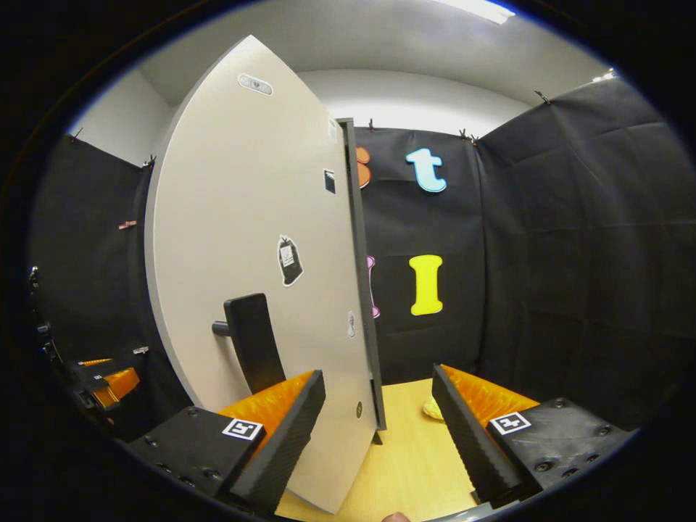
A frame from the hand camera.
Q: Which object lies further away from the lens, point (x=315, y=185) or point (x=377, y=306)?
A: point (x=377, y=306)
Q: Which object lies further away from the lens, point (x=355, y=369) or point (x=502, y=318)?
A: point (x=502, y=318)
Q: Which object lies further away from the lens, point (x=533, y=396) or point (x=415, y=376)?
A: point (x=415, y=376)
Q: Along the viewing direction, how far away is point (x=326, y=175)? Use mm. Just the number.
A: 289
